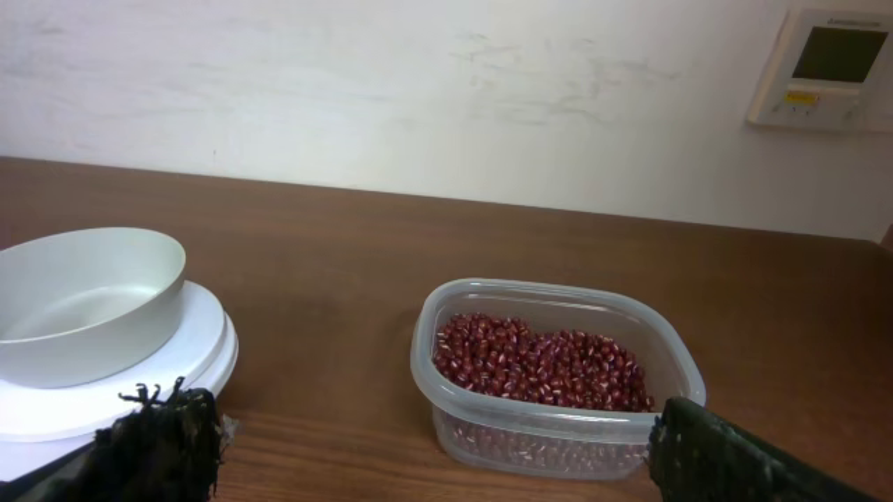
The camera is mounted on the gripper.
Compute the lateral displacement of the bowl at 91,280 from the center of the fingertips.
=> About 25 centimeters to the left.
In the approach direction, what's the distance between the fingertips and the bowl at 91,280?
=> 20 centimeters forward.
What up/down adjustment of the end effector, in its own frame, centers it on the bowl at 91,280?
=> Shift 8 centimeters down.
